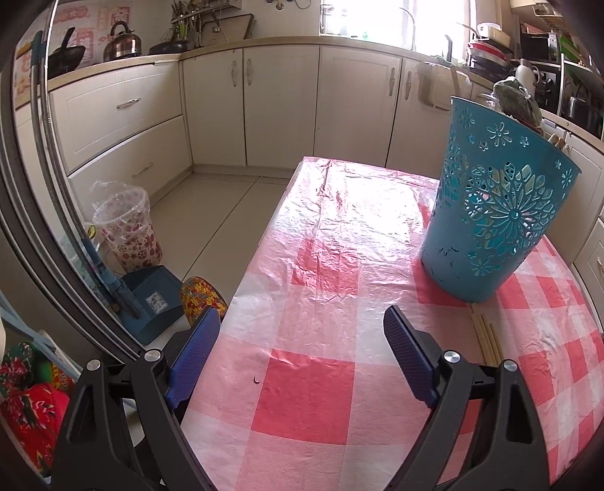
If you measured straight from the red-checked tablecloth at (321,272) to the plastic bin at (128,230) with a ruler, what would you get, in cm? about 68.2cm
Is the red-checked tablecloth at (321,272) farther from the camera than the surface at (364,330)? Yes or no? yes
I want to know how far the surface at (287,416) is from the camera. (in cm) about 10.6cm
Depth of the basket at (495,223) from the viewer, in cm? about 12.1cm
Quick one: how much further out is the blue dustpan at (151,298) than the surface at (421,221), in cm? about 36.8cm
